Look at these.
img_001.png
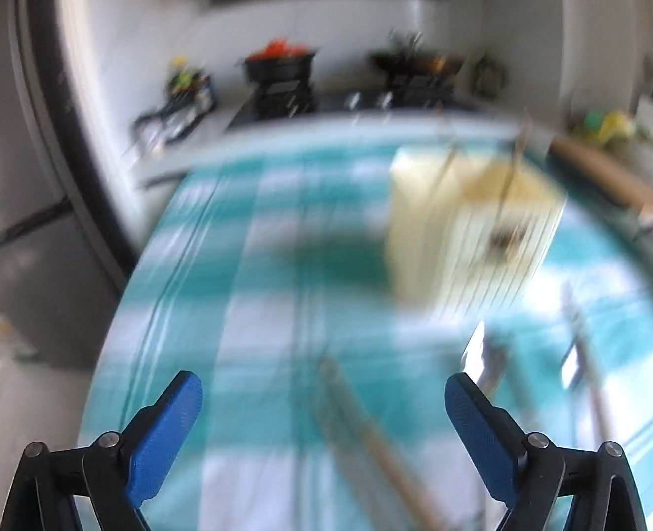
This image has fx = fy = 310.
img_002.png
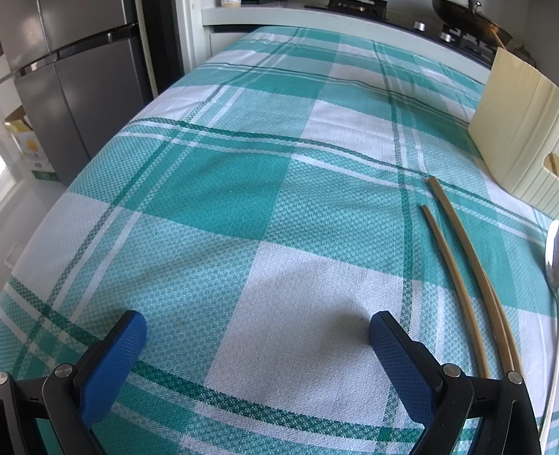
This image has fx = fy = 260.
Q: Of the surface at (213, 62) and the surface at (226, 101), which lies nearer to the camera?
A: the surface at (226, 101)
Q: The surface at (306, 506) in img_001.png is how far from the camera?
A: It's 0.174 metres away.
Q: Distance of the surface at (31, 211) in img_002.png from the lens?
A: It's roughly 1.041 metres from the lens.
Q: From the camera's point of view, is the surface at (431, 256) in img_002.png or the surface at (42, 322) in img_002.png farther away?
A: The more distant is the surface at (431, 256) in img_002.png.
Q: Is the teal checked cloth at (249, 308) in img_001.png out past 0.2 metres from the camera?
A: Yes.
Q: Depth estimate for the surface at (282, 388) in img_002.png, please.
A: The surface at (282, 388) in img_002.png sits about 0.091 metres away.
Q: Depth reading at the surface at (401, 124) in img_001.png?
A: Around 0.649 metres.
